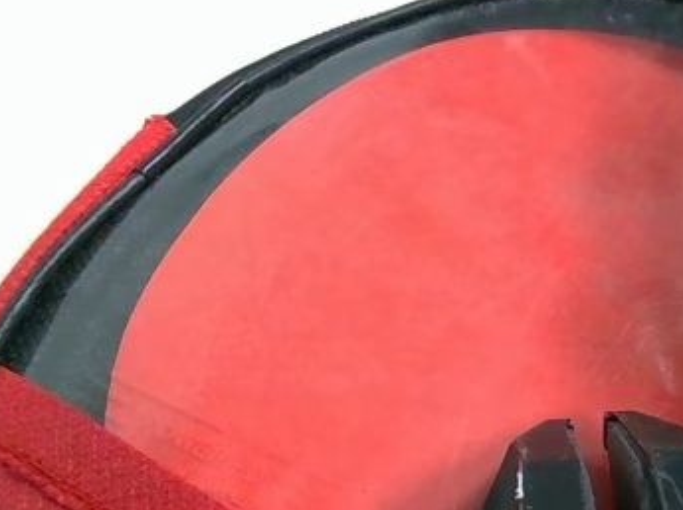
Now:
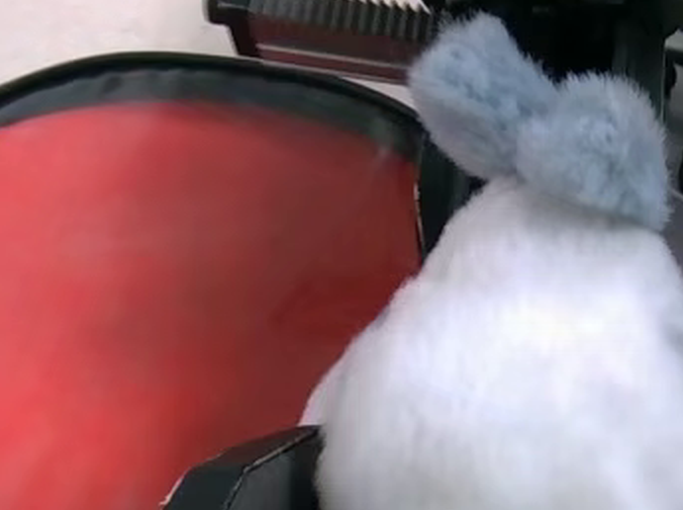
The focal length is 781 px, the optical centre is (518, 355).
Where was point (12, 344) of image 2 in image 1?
[505, 301]
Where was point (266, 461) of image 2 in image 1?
on the gripper
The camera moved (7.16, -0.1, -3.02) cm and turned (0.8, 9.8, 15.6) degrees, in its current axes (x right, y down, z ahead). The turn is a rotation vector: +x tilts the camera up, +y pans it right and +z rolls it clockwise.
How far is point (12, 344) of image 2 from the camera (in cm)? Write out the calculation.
In image 1: (505, 301)
Lens distortion: too large to triangulate
Estimated depth ≈ 14.4 cm
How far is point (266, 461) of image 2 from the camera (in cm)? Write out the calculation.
In image 1: it moves with the camera, so can't triangulate
Estimated depth ≈ 8.0 cm
